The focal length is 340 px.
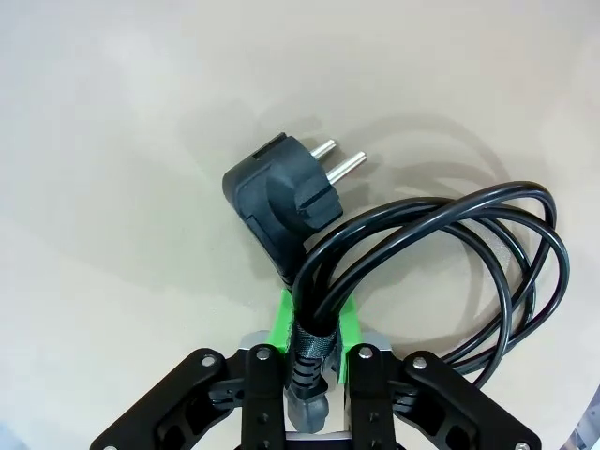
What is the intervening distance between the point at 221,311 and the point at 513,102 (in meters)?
0.17

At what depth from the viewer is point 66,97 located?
4.82 inches

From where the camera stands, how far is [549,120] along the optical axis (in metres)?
0.12

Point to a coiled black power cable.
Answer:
(441,254)

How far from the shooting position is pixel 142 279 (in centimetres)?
15.4

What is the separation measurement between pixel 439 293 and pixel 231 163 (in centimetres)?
11.3

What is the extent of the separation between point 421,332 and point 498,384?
8.3cm

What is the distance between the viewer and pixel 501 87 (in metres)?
0.12

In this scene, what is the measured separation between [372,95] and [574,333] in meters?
0.20

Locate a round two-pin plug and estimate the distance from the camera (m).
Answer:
[282, 192], 0.114 m

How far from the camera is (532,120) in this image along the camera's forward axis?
12.5cm

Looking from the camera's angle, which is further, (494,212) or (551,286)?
(551,286)

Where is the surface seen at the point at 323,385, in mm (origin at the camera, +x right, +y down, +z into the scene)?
(10, 70, 144)

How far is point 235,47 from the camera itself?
0.387ft

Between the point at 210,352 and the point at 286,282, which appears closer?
the point at 210,352

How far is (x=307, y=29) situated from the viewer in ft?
0.38

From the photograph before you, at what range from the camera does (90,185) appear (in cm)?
13.7

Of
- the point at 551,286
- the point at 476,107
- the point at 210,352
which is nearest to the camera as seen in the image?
the point at 210,352

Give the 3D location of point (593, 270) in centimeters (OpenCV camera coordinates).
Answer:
(17.7, 2.4, 15.1)
